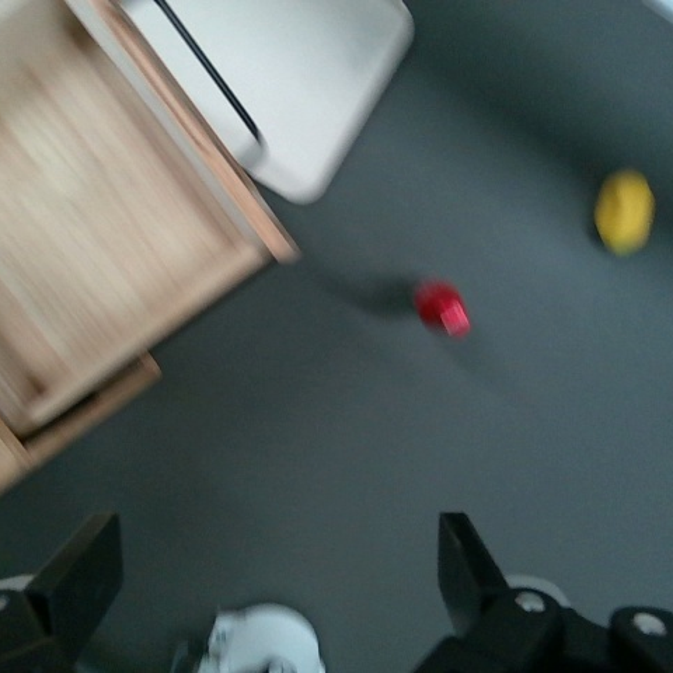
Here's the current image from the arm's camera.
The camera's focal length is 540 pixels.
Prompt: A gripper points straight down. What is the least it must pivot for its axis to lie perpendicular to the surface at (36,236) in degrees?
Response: 4

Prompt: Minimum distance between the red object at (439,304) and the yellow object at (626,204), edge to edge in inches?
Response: 7.1

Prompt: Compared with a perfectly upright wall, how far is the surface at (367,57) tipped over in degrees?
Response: 90

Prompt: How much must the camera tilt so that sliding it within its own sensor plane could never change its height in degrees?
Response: 11

